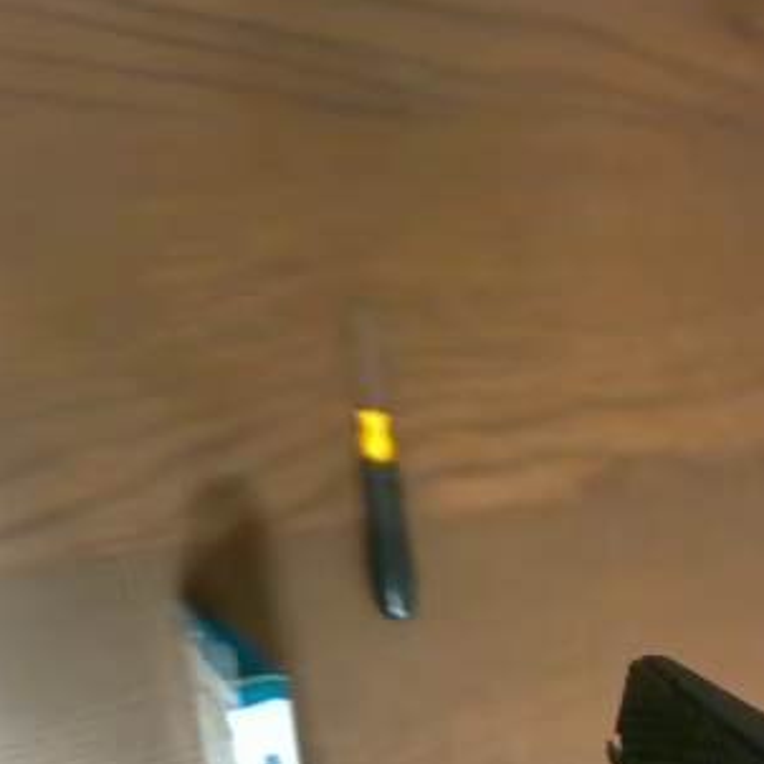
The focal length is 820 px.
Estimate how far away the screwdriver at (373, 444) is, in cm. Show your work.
Actual size: about 14.5 cm
Edge pixels: (355, 313), (398, 619)
Apparent size = sqrt((398 - 355)^2 + (619 - 313)^2) = 309 px
Depth = focal length * actual size / apparent size = 820 * 14.5 / 309 = 38.5 cm
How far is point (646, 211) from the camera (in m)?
0.43
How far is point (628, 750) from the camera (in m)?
0.09
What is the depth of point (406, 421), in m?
0.40
